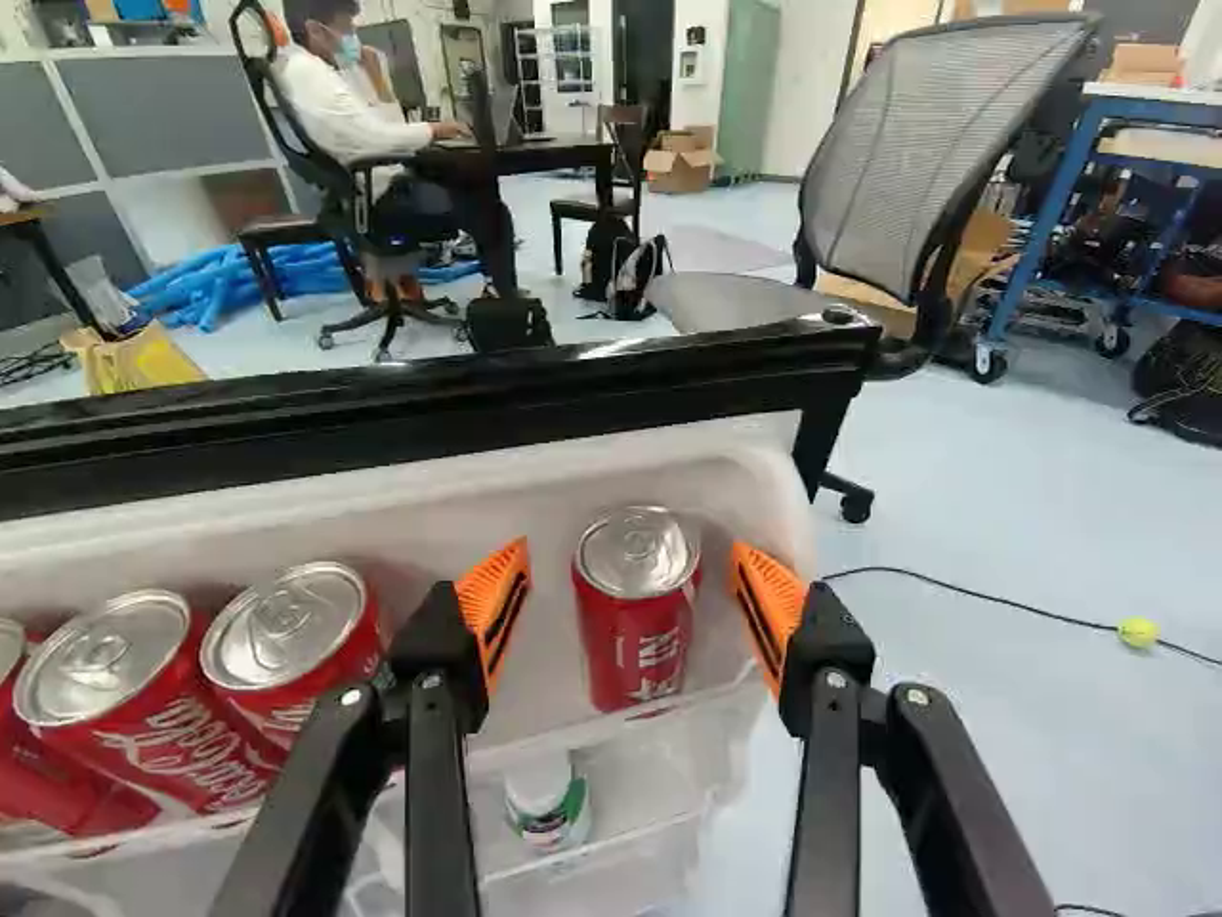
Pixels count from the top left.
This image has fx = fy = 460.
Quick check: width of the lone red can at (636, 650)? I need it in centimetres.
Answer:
Best guess: 4.9 centimetres.
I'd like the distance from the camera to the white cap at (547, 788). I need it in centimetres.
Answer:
About 27.4 centimetres.
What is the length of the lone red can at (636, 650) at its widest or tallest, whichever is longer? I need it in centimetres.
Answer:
That's around 9.6 centimetres.
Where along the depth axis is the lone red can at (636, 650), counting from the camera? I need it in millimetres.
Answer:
197 millimetres from the camera.
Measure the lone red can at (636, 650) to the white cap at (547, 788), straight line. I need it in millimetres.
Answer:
Close to 147 millimetres.
